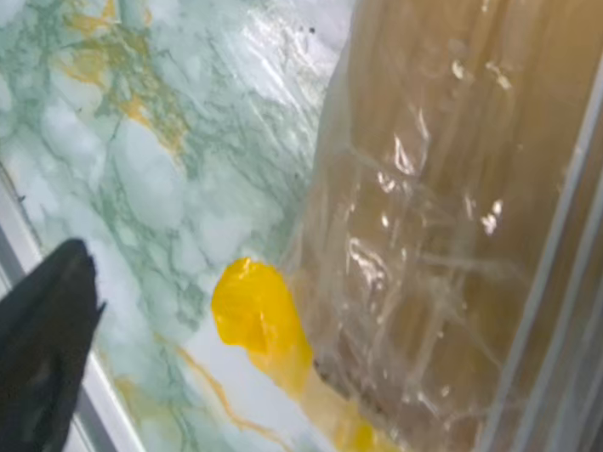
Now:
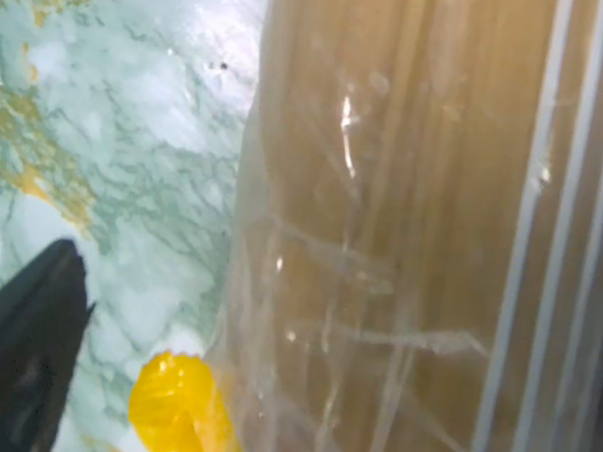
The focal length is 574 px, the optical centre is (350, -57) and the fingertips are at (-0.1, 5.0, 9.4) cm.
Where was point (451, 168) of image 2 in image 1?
[512, 127]
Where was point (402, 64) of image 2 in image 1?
[479, 35]
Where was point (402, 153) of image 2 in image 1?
[472, 109]
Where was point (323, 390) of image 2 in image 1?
[383, 297]
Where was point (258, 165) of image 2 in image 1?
[341, 111]
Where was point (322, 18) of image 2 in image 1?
out of view
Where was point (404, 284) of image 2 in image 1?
[462, 218]
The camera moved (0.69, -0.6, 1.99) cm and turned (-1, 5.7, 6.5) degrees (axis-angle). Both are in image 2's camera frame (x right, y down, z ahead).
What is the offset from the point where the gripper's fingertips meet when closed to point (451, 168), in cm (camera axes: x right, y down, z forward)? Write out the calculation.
In image 1: (512, 127)
Lens distortion: small
Without the rotation = (512, 127) rotated by (1, -5.7, -6.5) degrees = (470, 96)
Parallax in y = 96 - 168 = -72 px
Pixels from centre = 96 - (-57) = 153 px
Depth = (focal length · move down - pixels from centre · move ahead) / parallax = (574 · (-0.6) - 153 · 1.99) / (-72) = (-344.4 - 304.47) / (-72) = -648.87 / (-72) = 9.0 cm
Right of the camera ≈ 1.6 cm
Down from the camera ≈ 3.3 cm
Offset = (right, down, depth) - fingertips = (1.6, 3.3, 9.0) - (-0.1, 5.0, 9.4) = (1.7, -1.7, -0.4) cm
Would closing now pinch that exact spot? maybe
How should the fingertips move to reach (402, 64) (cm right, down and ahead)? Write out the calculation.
In image 1: (479, 35)
Lens distortion: small
Without the rotation = (479, 35) rotated by (1, -5.7, -6.5) degrees = (429, 12)
Parallax in y = 12 - 64 = -52 px
Pixels from centre = 12 - (-57) = 69 px
Depth = (focal length · move down - pixels from centre · move ahead) / parallax = (574 · (-0.6) - 69 · 1.99) / (-52) = (-344.4 - 137.31) / (-52) = -481.71 / (-52) = 9.3 cm
Right of the camera ≈ 0.8 cm
Down from the camera ≈ 1.8 cm
Offset = (right, down, depth) - fingertips = (0.8, 1.8, 9.3) - (-0.1, 5.0, 9.4) = (0.9, -3.2, -0.1) cm
Would closing now pinch that exact spot? no
